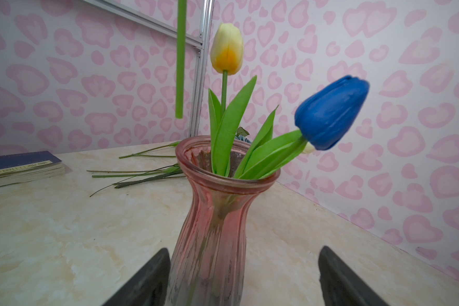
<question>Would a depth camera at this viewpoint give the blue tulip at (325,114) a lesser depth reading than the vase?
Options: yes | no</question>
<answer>yes</answer>
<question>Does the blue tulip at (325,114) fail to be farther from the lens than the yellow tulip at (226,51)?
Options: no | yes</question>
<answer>yes</answer>
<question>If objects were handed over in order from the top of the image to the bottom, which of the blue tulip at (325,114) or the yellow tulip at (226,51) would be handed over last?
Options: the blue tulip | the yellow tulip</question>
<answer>the blue tulip</answer>
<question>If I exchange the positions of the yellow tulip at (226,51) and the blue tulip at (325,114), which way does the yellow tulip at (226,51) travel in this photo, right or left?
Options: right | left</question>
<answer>right</answer>
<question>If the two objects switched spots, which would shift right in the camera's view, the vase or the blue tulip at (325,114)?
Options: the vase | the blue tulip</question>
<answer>the vase</answer>
